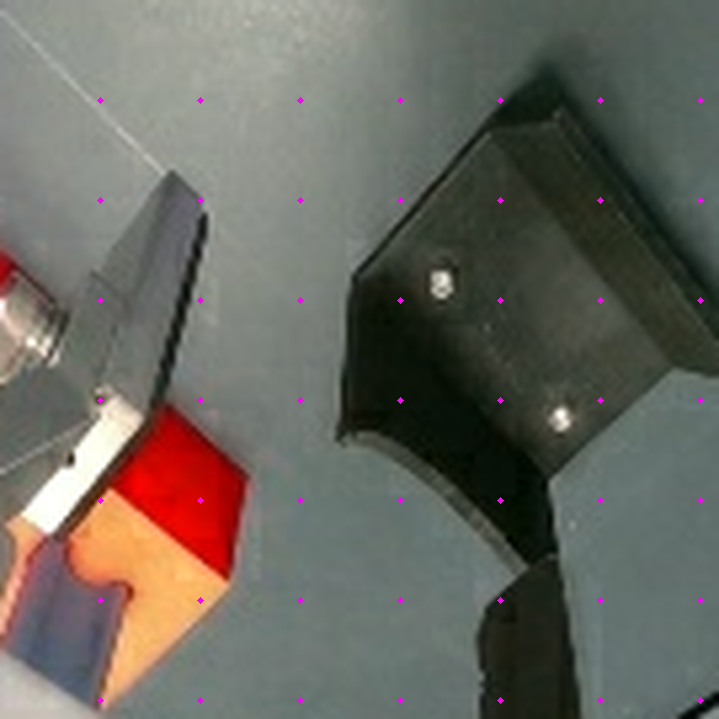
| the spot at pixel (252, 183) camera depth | 32.6 cm |
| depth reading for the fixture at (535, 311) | 33.9 cm |
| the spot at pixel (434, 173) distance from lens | 32.0 cm |
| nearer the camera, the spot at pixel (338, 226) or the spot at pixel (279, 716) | the spot at pixel (338, 226) |
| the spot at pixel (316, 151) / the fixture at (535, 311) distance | 10.2 cm |
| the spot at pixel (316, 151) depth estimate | 31.8 cm |
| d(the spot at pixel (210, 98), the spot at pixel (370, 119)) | 6.0 cm |
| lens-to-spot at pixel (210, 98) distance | 31.0 cm |
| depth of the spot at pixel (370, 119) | 31.1 cm |
